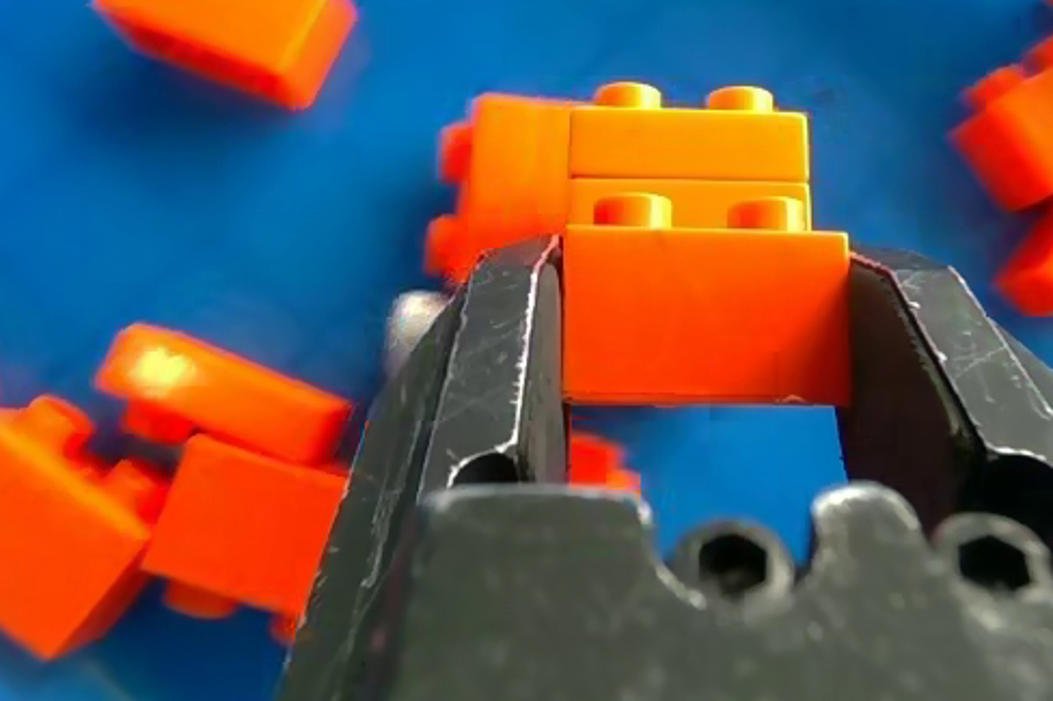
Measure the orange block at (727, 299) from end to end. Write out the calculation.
Physical span ≈ 3.1 cm
Edge pixels: (563, 298), (844, 300)
Apparent span = √((844 − 563)² + (300 − 298)²) = 281 px
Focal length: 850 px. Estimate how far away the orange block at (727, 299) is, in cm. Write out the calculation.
Distance = focal length × physical span ÷ apparent span = 850 × 3.1 ÷ 281 = 9.4 cm
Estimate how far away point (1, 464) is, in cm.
11.9
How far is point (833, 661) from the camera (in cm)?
4.4
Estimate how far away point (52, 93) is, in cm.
14.7
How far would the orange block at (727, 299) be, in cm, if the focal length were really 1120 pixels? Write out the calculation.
Distance = focal length × physical span ÷ apparent span = 1120 × 3.1 ÷ 281 = 12.4 cm
